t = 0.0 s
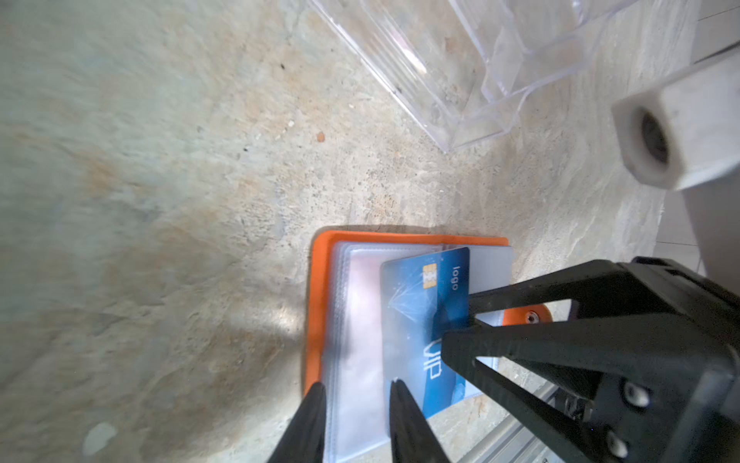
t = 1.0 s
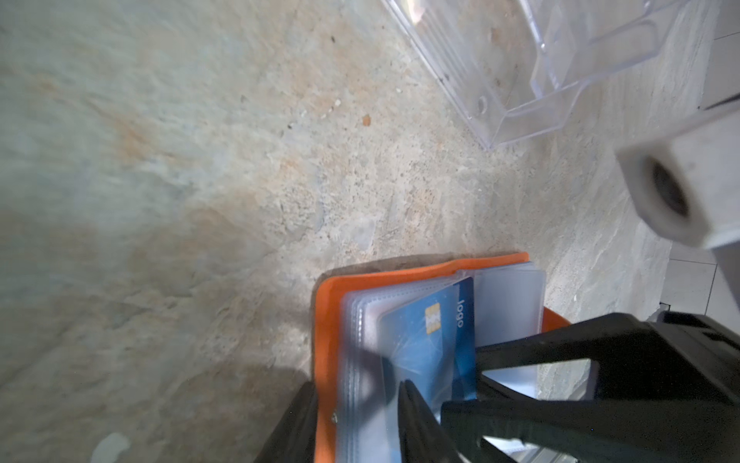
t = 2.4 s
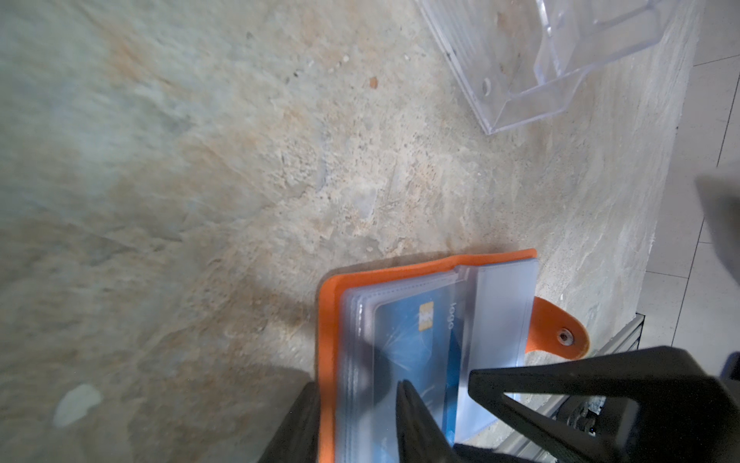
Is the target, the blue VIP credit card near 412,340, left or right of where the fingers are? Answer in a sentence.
To grasp the blue VIP credit card near 412,340, the jaws have to slide right.
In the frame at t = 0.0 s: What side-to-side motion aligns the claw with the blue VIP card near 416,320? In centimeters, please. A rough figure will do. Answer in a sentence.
The lateral offset of the blue VIP card near 416,320 from the gripper fingertips is 3 centimetres right.
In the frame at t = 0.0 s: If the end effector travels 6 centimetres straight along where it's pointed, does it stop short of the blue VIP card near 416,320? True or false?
false
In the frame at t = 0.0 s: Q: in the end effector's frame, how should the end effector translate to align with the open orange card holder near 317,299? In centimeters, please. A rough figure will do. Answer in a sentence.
Before approaching the open orange card holder near 317,299, the arm must first move 2 centimetres left and 2 centimetres up.
